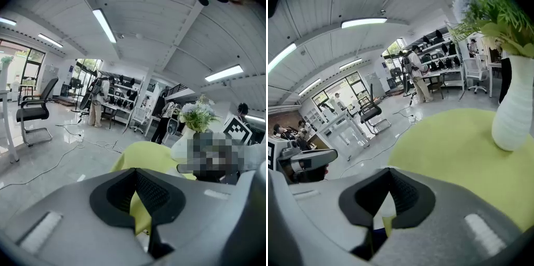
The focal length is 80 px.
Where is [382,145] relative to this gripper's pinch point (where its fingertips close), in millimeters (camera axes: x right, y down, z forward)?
(-302, 172, 1207)

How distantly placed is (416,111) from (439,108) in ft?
1.638

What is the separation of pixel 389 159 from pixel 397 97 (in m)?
3.641

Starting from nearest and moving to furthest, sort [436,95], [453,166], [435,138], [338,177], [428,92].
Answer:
[453,166] → [435,138] → [338,177] → [428,92] → [436,95]

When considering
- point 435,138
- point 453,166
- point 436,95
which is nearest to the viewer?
point 453,166

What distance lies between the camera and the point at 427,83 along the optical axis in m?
2.338

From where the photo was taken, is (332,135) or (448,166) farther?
(332,135)

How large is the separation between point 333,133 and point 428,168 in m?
1.614

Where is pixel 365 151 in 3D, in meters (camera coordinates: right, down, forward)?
(-0.665, 0.350, 1.342)

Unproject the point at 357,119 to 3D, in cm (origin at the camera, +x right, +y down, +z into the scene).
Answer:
(-198.7, -62.9, 318.7)

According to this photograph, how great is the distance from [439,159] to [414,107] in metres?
1.972

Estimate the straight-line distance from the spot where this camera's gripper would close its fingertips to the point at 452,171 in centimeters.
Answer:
14.9

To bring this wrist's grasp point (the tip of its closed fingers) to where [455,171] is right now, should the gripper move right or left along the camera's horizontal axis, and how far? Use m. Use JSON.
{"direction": "right", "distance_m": 0.144}

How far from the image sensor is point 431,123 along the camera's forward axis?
29.6 centimetres

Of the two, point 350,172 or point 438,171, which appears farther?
point 350,172

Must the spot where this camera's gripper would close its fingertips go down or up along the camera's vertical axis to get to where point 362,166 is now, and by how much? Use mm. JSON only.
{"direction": "down", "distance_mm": 478}

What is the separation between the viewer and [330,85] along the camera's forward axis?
2.899m

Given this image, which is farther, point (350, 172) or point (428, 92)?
point (428, 92)

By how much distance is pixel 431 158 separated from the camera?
0.194 metres

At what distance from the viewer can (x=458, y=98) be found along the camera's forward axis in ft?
5.242

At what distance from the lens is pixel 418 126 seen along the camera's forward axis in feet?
1.010

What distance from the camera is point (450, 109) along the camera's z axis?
1.431 meters

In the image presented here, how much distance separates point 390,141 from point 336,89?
15.395ft

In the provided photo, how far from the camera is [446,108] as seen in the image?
4.911 feet

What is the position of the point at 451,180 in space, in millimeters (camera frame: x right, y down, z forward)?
(106, 99, 138)

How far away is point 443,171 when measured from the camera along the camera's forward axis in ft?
0.525

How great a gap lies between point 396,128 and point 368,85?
12.435 feet
